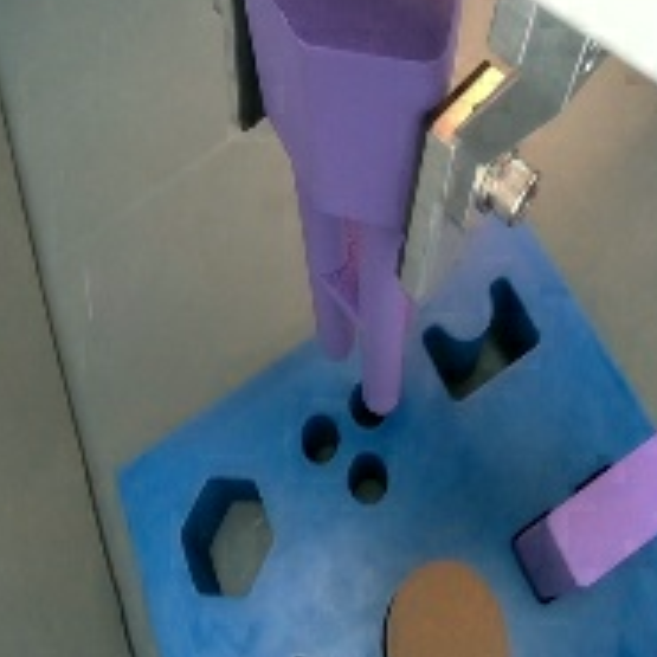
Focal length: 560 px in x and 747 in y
Need depth of the surface at column 15, row 474 from the camera. Use millimetres. Tell me briefly.
It's roughly 291 mm from the lens.
Is the surface at column 55, row 605 in front of the surface at column 175, row 239, as seen from the camera?
Yes
Could you figure out which of the surface at column 474, row 143 and the surface at column 15, row 285 is farther away? Tell me briefly.
Looks like the surface at column 15, row 285.
